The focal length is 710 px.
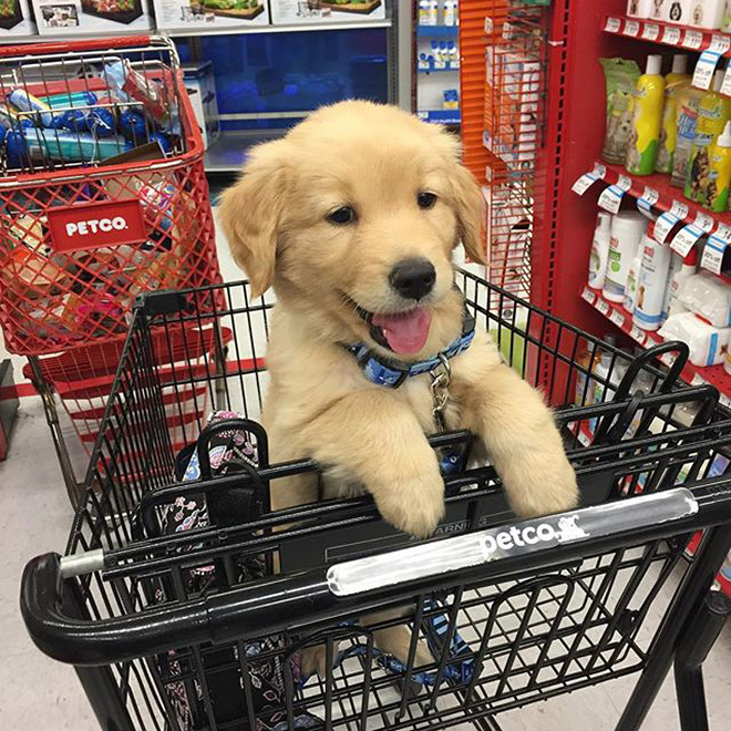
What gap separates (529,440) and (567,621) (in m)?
0.82

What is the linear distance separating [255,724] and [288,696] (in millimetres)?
55

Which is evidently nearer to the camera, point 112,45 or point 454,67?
point 112,45

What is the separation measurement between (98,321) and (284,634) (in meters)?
1.16

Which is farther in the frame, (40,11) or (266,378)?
(40,11)

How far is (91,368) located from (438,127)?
4.02 feet

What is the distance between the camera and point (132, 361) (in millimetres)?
1156

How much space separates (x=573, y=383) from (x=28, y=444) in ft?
5.77

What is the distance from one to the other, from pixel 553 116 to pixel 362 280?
4.21ft

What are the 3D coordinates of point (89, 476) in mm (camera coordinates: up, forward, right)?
(-124, 792, -307)

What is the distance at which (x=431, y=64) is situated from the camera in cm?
440

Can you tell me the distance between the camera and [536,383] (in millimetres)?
2209

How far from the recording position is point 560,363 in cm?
233

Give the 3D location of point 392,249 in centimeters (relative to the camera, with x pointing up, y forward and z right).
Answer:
(15, 94, 4)

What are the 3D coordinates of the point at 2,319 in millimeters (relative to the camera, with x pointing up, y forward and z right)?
(110, 1704, -866)

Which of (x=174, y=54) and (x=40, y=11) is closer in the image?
(x=174, y=54)

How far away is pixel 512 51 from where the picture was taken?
7.08 feet

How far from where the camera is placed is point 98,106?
5.93 ft

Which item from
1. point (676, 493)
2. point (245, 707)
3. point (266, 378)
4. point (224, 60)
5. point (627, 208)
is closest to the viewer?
point (676, 493)

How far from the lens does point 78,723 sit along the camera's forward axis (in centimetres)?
147

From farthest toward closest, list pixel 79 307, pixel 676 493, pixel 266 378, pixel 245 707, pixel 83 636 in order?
pixel 266 378 → pixel 79 307 → pixel 245 707 → pixel 676 493 → pixel 83 636

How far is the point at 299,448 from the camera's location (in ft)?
3.14

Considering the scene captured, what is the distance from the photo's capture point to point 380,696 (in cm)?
144
